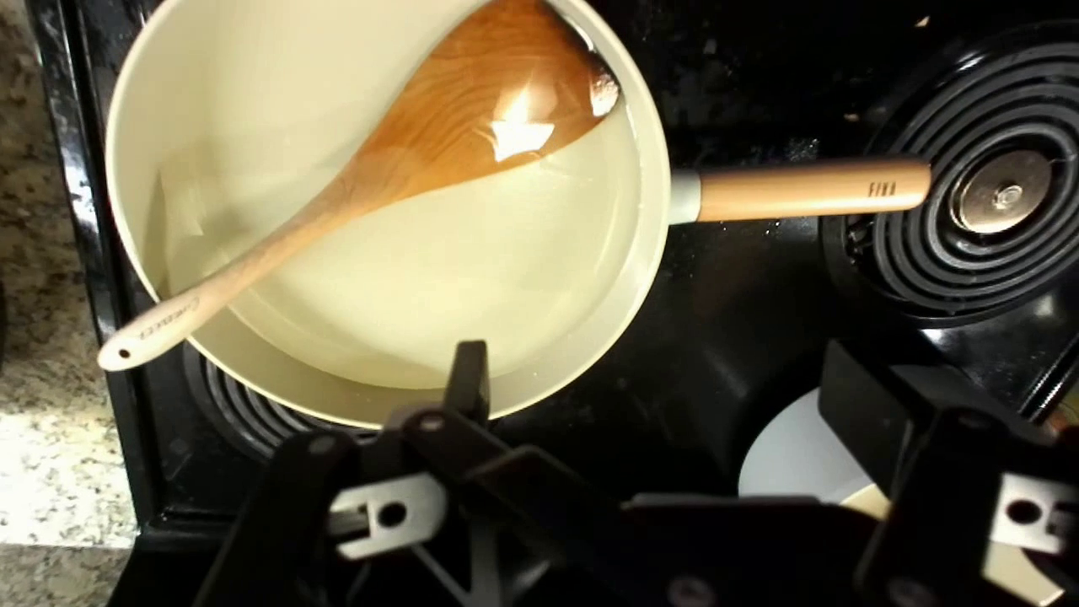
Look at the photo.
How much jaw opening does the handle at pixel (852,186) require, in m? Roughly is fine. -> 0.03 m.
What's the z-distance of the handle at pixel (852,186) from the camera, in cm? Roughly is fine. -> 36 cm.
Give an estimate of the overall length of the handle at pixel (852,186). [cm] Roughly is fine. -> 16 cm.
